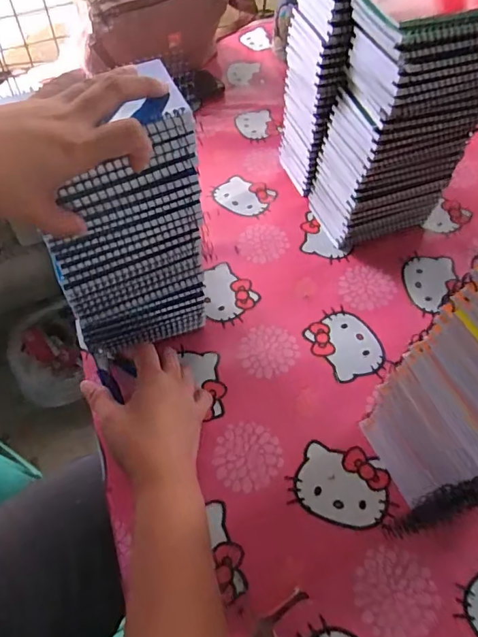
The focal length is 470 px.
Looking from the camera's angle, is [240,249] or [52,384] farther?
[52,384]

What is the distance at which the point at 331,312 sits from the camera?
56.5 centimetres

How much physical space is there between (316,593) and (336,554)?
0.035 m

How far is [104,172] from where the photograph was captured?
32.5 centimetres

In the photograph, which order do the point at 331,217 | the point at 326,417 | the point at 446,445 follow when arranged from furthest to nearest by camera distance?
the point at 331,217
the point at 326,417
the point at 446,445

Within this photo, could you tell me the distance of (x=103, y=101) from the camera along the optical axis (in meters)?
0.279

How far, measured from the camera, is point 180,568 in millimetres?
335

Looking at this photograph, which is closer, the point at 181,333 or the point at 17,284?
the point at 181,333

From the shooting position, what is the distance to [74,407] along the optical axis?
122.6 centimetres

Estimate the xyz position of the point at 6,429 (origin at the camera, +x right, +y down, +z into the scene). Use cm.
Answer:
(-60.1, 28.0, 120.2)

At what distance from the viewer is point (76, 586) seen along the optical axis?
18.96 inches

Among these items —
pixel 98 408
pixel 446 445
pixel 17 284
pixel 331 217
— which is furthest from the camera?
pixel 17 284

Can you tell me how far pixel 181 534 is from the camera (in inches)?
13.72

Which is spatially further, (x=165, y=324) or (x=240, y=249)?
(x=240, y=249)

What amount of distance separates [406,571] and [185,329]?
11.66 inches

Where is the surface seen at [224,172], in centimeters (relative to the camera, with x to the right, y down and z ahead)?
(-2.3, -22.1, 67.8)

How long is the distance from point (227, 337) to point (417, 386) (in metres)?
0.233

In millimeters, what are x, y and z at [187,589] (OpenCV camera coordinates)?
(-35, 173, 327)

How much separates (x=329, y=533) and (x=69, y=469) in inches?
10.96

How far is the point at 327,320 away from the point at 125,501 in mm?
287

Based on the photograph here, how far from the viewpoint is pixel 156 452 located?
37.7 cm

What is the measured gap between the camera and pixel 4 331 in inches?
48.60

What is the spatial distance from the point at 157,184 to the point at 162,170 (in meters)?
0.012
